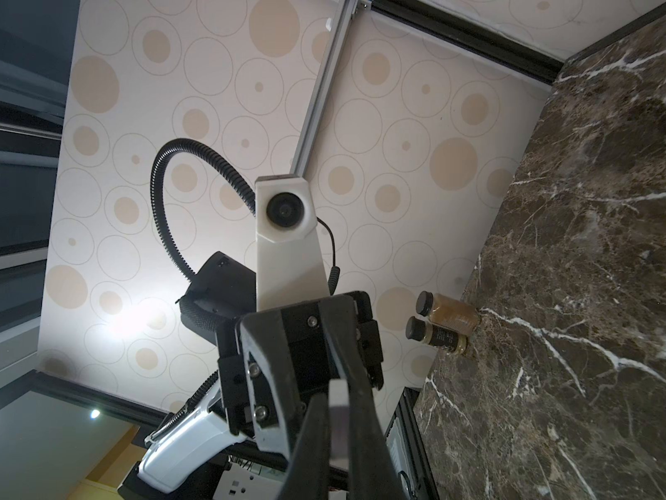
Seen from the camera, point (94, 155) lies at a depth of 636 millimeters.
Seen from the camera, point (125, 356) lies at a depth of 735 millimeters.
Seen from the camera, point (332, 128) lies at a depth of 599 millimeters.
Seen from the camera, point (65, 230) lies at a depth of 675 millimeters.
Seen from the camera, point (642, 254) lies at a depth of 270 millimeters.
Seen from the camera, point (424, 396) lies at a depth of 609 millimeters.
